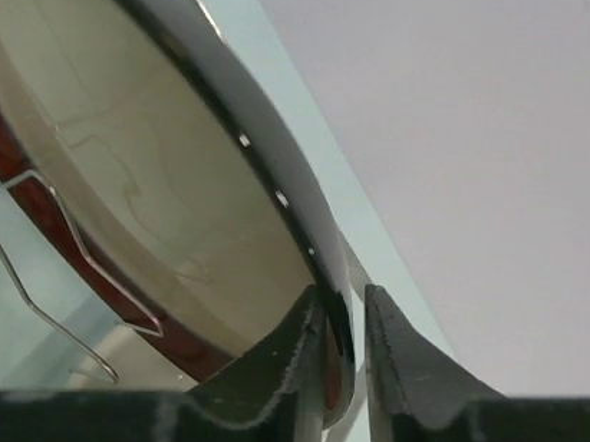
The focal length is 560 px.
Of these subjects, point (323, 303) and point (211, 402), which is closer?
point (211, 402)

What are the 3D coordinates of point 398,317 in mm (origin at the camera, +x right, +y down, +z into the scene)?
(21, 20, 116)

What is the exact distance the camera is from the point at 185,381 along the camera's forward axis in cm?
23.9

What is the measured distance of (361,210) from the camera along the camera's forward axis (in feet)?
1.531

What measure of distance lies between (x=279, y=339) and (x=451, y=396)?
1.53 inches

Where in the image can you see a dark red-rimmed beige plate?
[129,161]

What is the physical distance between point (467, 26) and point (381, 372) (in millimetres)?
310

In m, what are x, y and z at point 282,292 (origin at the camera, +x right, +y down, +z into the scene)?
(-0.004, 0.021, 0.170)

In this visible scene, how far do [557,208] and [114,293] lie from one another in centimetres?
30.2

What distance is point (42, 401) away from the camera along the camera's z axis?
0.036m

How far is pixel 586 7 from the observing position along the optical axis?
30.6 centimetres

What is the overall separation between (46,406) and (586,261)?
42.7cm

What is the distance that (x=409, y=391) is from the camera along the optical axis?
0.078 meters

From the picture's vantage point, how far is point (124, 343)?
0.270m

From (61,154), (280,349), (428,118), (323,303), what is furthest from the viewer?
(428,118)

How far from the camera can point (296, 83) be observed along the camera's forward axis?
43.2 cm

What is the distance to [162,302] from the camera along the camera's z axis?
22.0 cm

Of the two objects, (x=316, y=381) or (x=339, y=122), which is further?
(x=339, y=122)
